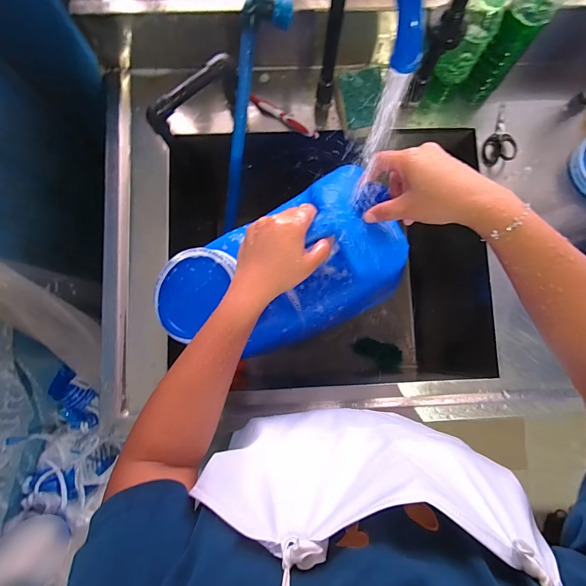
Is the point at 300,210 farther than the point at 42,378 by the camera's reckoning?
No

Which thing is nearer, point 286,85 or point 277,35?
point 277,35

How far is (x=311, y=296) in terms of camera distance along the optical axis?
1.502ft

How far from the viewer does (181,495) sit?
296 millimetres

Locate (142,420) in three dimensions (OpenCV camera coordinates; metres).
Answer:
(-0.154, 0.132, 0.347)

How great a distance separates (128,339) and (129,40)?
1.553 ft

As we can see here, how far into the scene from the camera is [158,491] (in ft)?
0.974

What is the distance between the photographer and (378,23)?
1.904 feet

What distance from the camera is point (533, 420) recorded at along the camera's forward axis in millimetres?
507

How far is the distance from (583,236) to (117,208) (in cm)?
78.5

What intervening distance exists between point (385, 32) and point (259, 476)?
2.240 feet

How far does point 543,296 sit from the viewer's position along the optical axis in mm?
299

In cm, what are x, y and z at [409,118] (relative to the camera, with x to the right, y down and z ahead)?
(21.0, -31.0, 62.7)

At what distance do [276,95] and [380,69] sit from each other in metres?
0.185

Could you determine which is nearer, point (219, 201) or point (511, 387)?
point (511, 387)

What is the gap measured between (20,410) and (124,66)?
590 millimetres

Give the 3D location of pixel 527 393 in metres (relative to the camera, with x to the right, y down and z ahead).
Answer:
(0.365, 0.159, 0.512)

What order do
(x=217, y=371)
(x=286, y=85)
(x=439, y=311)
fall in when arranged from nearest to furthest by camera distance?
(x=217, y=371)
(x=286, y=85)
(x=439, y=311)

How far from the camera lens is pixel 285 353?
0.830 metres

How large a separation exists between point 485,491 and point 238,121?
0.585 m

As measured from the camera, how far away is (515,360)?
1.724ft

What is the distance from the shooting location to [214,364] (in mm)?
359

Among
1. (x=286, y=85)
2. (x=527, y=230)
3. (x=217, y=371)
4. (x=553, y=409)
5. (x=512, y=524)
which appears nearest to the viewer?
(x=512, y=524)
